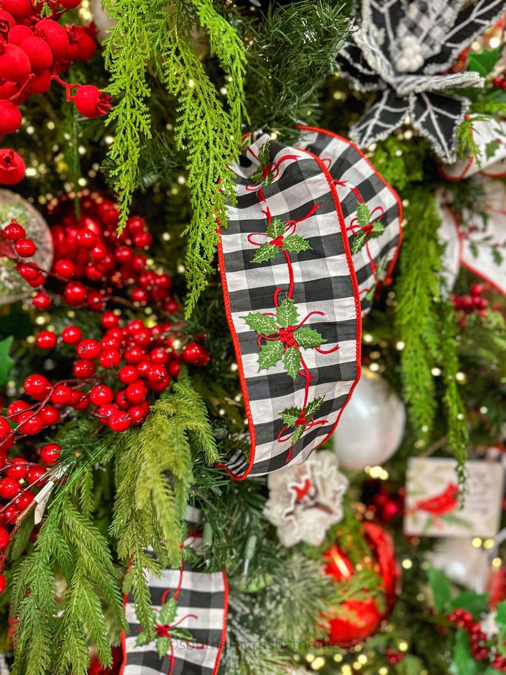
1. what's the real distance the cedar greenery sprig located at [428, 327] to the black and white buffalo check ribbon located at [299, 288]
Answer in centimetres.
17.1 centimeters
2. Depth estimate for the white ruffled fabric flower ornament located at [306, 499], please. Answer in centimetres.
57.8 centimeters
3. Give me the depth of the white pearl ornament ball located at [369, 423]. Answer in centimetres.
60.3 centimeters
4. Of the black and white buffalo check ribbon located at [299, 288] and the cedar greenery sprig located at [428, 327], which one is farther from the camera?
The cedar greenery sprig
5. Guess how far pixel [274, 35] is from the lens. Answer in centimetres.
43.0 centimeters
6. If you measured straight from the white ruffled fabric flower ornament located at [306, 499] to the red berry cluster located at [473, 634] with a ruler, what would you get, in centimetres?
27.5 centimeters
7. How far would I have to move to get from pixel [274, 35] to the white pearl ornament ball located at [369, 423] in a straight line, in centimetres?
37.4 centimeters
